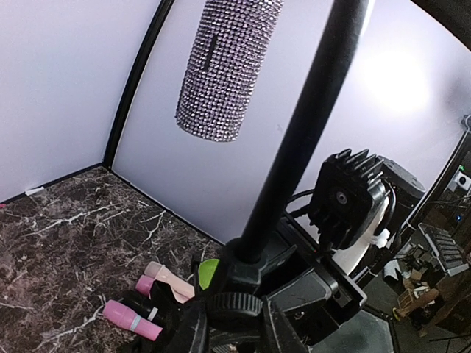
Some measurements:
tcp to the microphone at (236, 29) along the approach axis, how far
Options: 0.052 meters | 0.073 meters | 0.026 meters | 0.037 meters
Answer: 0.052 meters
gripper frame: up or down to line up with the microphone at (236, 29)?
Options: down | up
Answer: up
